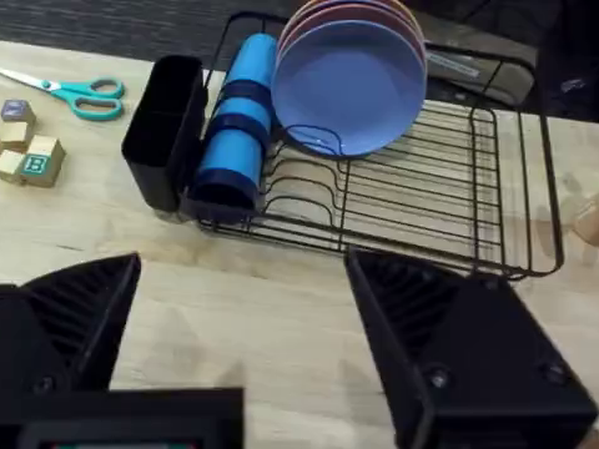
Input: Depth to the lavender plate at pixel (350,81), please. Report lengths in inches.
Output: 21.2 inches
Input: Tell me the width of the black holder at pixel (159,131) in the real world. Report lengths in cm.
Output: 8.1 centimeters
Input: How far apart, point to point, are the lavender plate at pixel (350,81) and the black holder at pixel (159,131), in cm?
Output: 23.1 centimeters
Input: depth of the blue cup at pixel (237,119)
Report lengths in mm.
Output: 526 millimeters
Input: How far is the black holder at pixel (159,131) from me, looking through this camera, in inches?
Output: 20.4 inches
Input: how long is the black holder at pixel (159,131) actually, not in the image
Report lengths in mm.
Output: 173 millimeters
